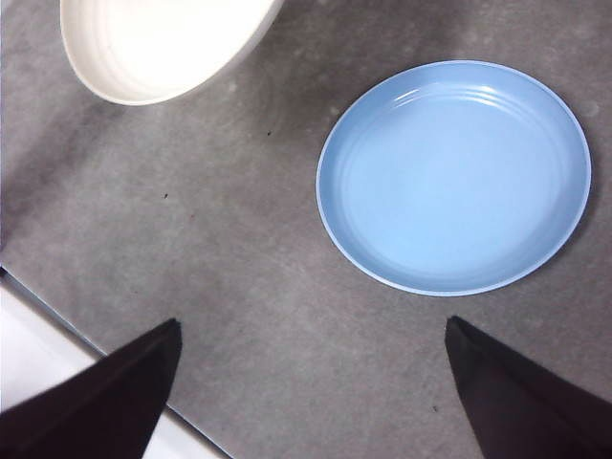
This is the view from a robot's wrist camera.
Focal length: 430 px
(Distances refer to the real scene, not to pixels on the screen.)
Between the spot at pixel (263,224) and the spot at pixel (425,279), what's the distance?
About 152 millimeters, straight-line.
How far away from the viewer does the spot at pixel (3,365) sit?
417 millimeters or so.
In terms of distance from the camera, does the spot at pixel (83,271) exceed the spot at pixel (304,282)?
Yes.
